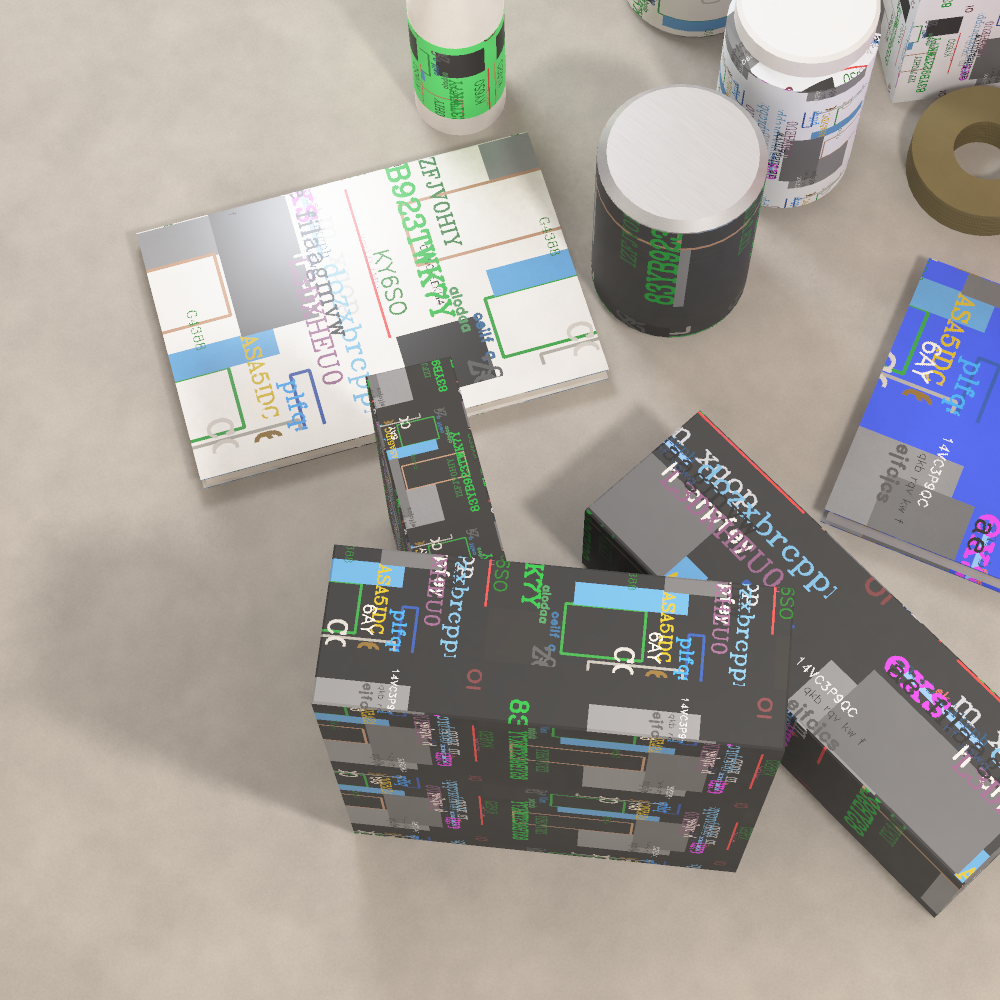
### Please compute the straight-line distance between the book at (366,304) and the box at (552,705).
324 millimeters

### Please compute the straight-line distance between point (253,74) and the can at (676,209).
267 millimeters

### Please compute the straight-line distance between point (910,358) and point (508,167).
213 millimeters

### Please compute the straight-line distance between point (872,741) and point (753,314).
239 millimeters

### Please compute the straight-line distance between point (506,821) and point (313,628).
143 millimeters

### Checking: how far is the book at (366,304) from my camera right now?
1029 millimeters

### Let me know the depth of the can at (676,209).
933 millimeters

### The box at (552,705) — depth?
760 millimeters

